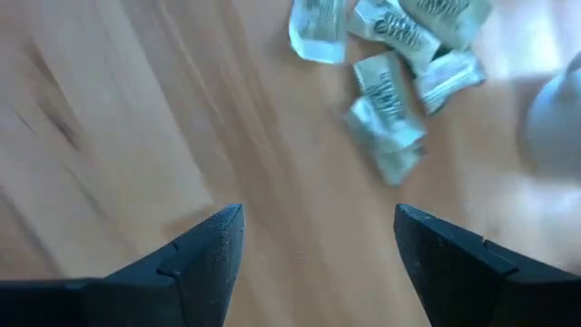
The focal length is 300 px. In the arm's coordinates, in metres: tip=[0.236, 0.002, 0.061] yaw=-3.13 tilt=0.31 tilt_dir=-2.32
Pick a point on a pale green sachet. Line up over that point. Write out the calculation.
Pale green sachet: at (318, 32)
Spot straight below the gripper: (286, 178)
Error right in the image ≈ 0.018 m
Error up in the image ≈ 0.086 m
Image right, in the arm's axes = (cos(yaw), sin(yaw)) = (cos(-3.13), sin(-3.13)) = (-1.000, -0.012)
Image up, in the arm's axes = (-sin(yaw), cos(yaw)) = (0.012, -1.000)
Move = error right * image right + error up * image up = 0.018 * (-1.000, -0.012) + 0.086 * (0.012, -1.000) = (-0.017, -0.086) m
Goal = tip + move = (0.236, 0.002) + (-0.017, -0.086) = (0.219, -0.084) m
Length of the move = sqrt((-0.017)^2 + (-0.086)^2) = 0.088 m
Lined up before moving (within 0.02 m)? 0.088 >= 0.02, so no
